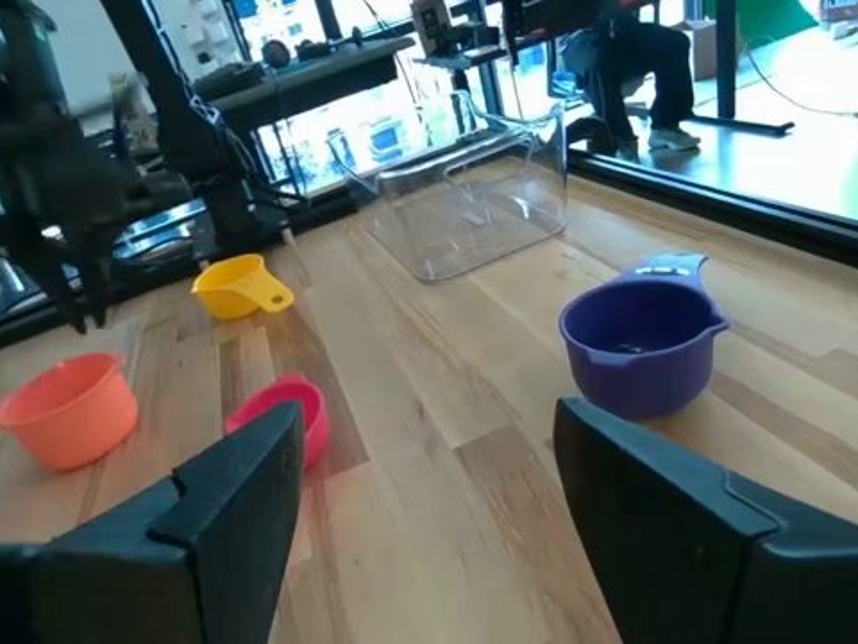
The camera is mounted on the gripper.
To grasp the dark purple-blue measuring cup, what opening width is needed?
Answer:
7.4cm
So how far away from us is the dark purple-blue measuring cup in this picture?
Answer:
33.3cm
